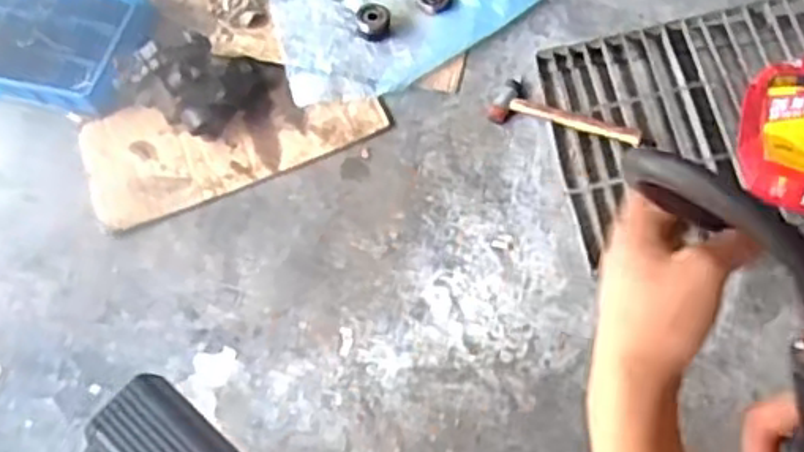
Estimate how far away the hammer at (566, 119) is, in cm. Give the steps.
Edge pixels: (486, 111), (643, 137)
Real span across the line of sight ≈ 28.0 cm
Apparent span = √((643 - 486)² + (137 - 111)²) = 159 px
Focal length ≈ 910 px
Distance from the camera = focal length × real span / apparent span = 910 × 28.0 / 159 = 160.3 cm
